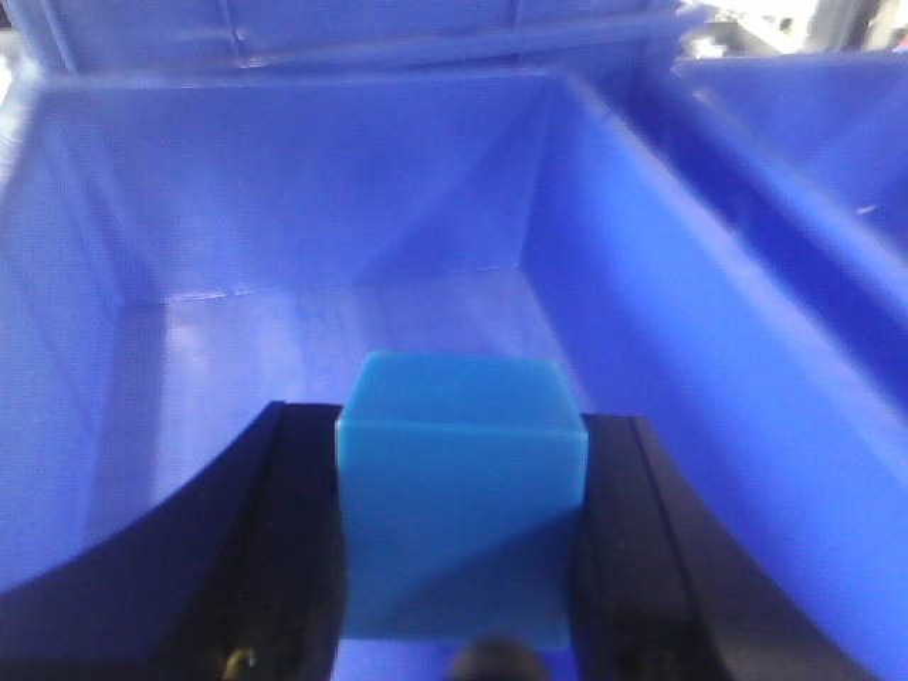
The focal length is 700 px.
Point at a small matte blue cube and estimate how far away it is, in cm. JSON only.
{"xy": [461, 447], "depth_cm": 9.3}
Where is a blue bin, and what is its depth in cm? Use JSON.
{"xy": [216, 237], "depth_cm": 49.8}
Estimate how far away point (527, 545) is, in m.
0.097
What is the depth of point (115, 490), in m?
0.403
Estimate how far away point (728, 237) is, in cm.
33.9
